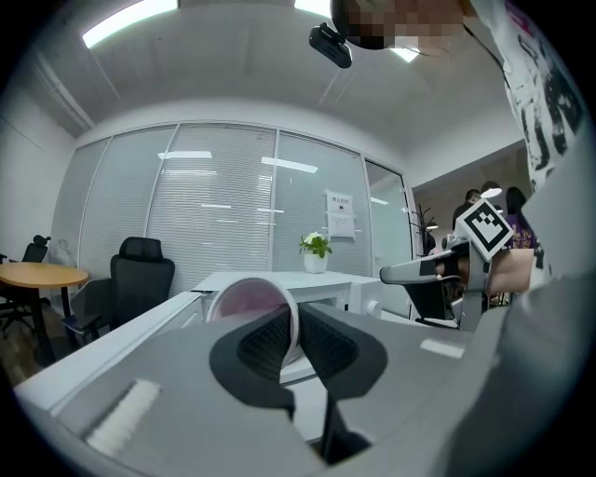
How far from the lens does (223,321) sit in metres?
0.071

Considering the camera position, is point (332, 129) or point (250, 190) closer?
point (250, 190)

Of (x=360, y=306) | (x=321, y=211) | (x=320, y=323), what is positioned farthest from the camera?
(x=321, y=211)

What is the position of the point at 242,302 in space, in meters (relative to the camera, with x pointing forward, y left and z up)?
(0.119, 0.049, -0.062)

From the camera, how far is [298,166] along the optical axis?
4.383 ft

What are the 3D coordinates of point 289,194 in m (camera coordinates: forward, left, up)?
(1.262, 0.061, 0.386)

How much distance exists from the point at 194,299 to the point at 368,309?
369 millimetres

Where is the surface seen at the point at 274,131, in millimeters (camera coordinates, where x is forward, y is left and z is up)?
(1311, 233, 1132)

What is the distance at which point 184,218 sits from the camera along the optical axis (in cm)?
95.8

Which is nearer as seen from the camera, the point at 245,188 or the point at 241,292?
the point at 241,292

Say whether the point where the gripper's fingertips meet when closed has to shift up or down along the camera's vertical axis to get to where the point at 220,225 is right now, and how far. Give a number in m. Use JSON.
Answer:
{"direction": "up", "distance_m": 0.135}

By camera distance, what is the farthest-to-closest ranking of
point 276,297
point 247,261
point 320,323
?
point 247,261 → point 276,297 → point 320,323

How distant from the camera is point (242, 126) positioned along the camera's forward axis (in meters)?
1.207

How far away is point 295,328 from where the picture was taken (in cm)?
9.7

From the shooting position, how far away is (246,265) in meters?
1.066

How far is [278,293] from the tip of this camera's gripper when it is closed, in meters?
0.023

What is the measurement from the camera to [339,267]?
1.330 meters

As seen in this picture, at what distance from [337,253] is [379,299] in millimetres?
1023

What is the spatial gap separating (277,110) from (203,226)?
1575 millimetres

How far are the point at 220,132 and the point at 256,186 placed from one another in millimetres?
743

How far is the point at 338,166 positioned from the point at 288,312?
1.722 m

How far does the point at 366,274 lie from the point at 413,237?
118.8 cm

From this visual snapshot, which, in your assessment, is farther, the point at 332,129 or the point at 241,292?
the point at 332,129

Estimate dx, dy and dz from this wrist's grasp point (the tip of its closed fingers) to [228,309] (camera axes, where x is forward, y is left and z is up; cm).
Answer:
(0.4, 7.0, -1.4)

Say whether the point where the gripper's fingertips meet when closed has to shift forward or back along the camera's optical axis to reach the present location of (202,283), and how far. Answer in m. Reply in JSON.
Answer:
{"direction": "forward", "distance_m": 0.146}

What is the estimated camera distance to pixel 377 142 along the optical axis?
1.834 meters

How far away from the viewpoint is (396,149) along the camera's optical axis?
199.4 cm
